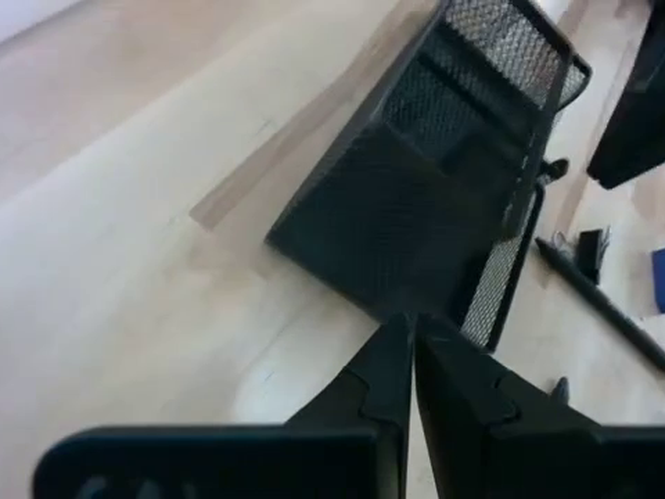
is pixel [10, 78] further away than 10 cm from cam yep
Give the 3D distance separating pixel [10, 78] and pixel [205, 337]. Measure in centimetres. 12.2 cm
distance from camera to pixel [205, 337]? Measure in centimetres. 17.8 cm
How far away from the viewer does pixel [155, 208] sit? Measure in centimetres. 18.6 cm
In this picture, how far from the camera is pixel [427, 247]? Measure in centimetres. 23.0 cm
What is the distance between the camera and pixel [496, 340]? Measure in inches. 9.1 in
